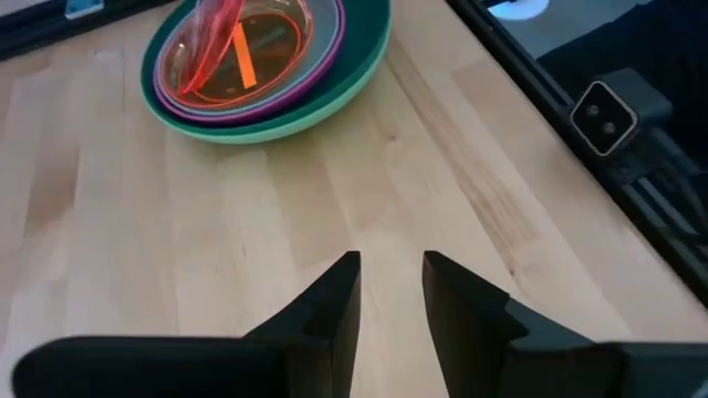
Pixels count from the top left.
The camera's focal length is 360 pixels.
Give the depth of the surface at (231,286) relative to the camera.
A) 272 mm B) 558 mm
A
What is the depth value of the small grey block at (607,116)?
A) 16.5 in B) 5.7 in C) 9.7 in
C
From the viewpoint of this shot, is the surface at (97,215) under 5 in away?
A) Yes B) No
B
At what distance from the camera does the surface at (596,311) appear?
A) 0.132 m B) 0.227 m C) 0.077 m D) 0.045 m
B
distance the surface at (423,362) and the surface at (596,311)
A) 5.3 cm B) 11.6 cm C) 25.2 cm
B
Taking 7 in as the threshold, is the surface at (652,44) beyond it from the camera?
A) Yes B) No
A
